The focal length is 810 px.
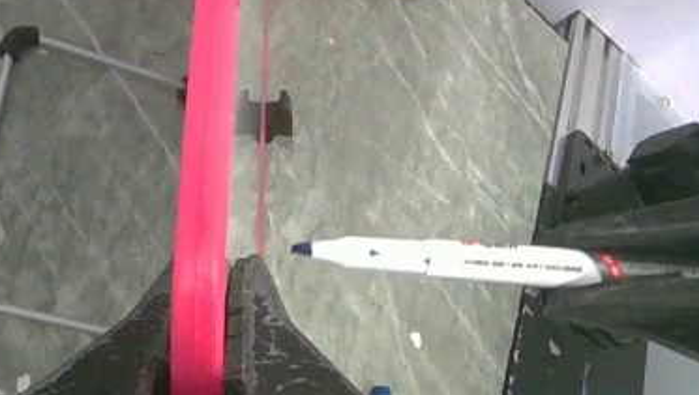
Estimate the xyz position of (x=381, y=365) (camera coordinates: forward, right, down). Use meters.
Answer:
(0.474, 0.016, 0.097)

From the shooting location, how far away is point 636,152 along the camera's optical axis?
2.045ft

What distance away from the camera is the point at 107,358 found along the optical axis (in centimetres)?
9.3

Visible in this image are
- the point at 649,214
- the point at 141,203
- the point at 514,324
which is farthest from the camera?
the point at 514,324

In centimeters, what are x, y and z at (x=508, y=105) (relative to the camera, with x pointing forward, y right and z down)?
(69.3, 13.0, -7.7)

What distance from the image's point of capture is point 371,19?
0.619 meters

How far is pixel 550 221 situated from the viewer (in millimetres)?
648

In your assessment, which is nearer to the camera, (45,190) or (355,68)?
(45,190)

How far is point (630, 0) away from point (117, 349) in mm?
839

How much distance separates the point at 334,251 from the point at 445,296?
1.122 ft

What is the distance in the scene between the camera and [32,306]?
35.1 centimetres

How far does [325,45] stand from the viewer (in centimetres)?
56.9

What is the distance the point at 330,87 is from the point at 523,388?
23.5 cm

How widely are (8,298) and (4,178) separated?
5.9 cm

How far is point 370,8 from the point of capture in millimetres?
623

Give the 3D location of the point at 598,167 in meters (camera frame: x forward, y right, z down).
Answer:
(0.724, 0.211, -0.026)

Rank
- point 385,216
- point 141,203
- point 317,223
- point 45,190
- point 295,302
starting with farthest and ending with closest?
1. point 385,216
2. point 317,223
3. point 295,302
4. point 141,203
5. point 45,190

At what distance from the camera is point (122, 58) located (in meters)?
0.443

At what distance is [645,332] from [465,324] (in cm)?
31.9

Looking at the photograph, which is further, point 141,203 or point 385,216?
point 385,216

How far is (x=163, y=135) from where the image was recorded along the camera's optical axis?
44.0 centimetres

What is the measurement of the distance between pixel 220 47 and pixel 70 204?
0.302 meters

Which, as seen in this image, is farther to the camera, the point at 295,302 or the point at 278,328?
the point at 295,302
